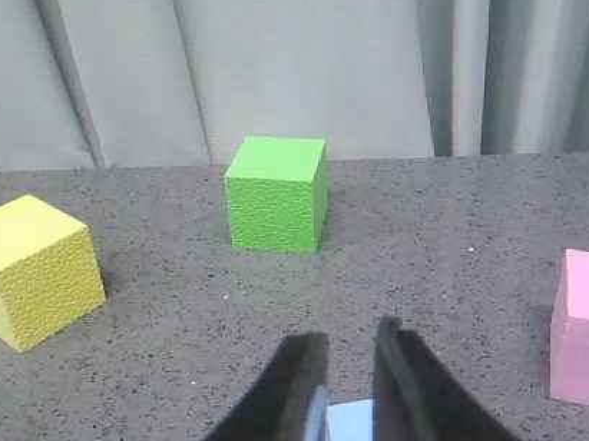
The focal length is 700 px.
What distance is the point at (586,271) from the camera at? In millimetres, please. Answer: 371
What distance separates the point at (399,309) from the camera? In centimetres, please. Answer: 44.4
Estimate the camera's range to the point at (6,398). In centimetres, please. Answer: 40.2
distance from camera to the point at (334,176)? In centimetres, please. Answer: 59.1
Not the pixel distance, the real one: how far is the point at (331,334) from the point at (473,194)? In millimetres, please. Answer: 197
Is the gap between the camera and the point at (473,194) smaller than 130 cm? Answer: yep
